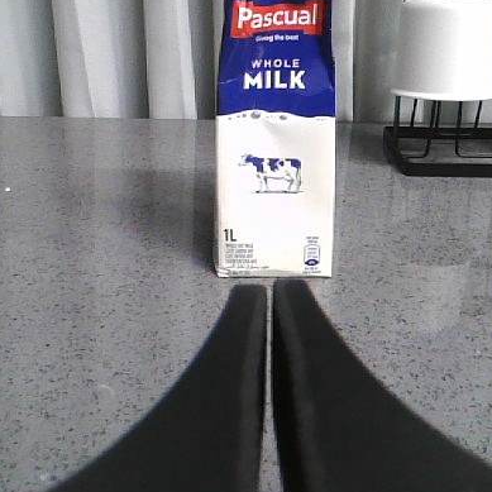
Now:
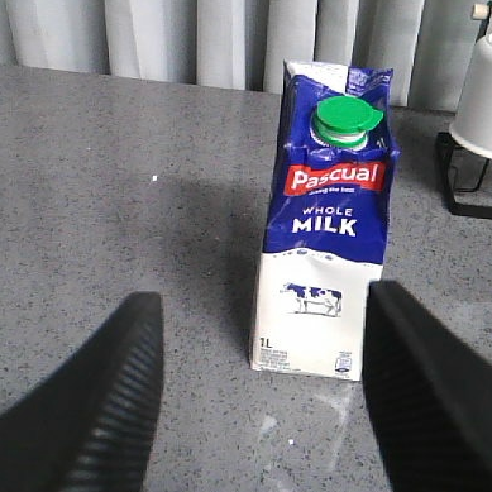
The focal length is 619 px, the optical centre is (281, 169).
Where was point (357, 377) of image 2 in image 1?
[329, 270]
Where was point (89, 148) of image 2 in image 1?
[41, 157]
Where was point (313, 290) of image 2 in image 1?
[271, 162]
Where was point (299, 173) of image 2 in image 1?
[243, 10]
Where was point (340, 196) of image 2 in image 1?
[286, 45]
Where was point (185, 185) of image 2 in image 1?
[141, 173]
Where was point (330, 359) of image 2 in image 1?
[298, 250]
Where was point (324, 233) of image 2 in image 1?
[275, 90]
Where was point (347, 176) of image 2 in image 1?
[289, 20]
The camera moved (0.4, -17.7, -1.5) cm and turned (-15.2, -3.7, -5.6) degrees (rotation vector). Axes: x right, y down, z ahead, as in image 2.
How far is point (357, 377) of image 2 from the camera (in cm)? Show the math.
In image 1: (329, 270)
Lens distortion: small
With the camera's turn undone = (329, 270) rotated by (15.2, 3.7, 5.6) degrees = (367, 111)
Shift in y = 111 − 377 = -266 px
Pixels from centre = 111 − 169 = -58 px
Depth = (focal length × move down − pixels from centre × move ahead) ÷ shift = (619 × (-17.7) − (-58) × (-1.5)) ÷ (-266) = (-10956.3 − 87) ÷ (-266) = -11043.3 ÷ (-266) = 41.5 cm
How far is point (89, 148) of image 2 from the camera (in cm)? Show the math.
In image 1: (41, 157)
Lens distortion: small
With the camera's turn undone = (41, 157) rotated by (15.2, 3.7, 5.6) degrees = (87, -32)
Shift in y = -32 − 148 = -180 px
Pixels from centre = -32 − 169 = -201 px
Depth = (focal length × move down − pixels from centre × move ahead) ÷ shift = (619 × (-17.7) − (-201) × (-1.5)) ÷ (-180) = (-10956.3 − 301.5) ÷ (-180) = -11257.8 ÷ (-180) = 62.5 cm
